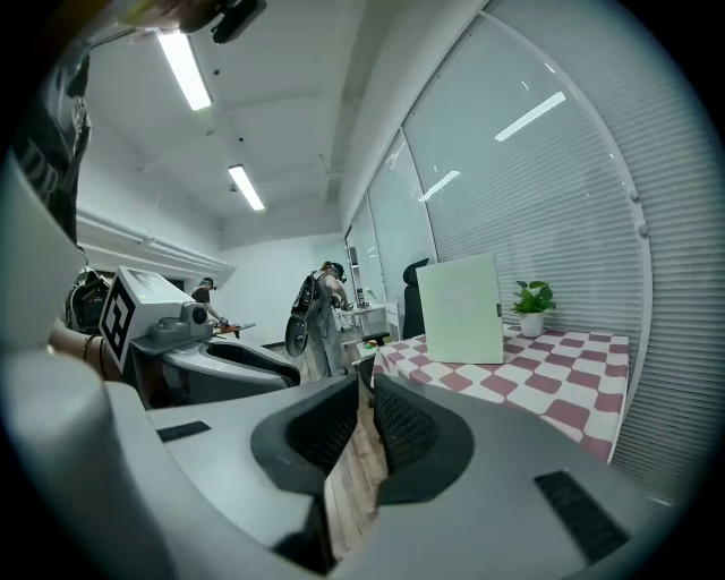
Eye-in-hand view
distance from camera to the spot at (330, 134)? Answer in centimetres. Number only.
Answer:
210.6
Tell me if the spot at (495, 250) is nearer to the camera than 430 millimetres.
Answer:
No
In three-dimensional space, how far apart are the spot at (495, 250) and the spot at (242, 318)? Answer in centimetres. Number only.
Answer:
456.1
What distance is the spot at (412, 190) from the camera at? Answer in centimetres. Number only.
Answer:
129.2
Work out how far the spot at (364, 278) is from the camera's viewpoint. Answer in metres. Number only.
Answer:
3.122
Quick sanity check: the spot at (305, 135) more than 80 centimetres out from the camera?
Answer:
Yes
